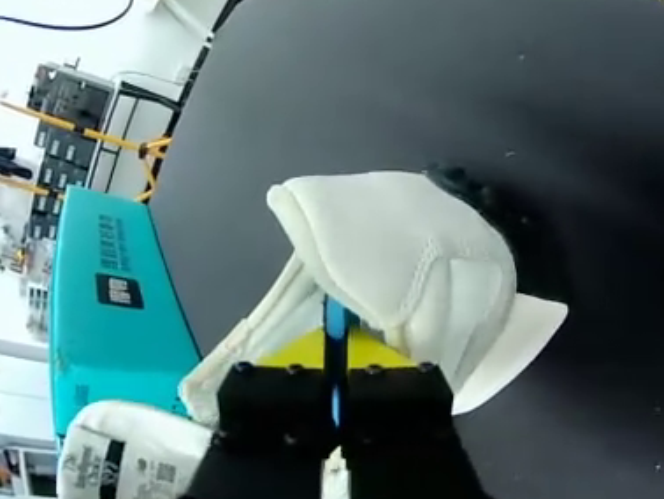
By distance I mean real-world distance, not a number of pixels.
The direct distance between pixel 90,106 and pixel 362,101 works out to 258.0 cm.
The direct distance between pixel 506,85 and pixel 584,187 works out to 7.1 cm.
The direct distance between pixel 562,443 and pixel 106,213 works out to 61.1 cm.
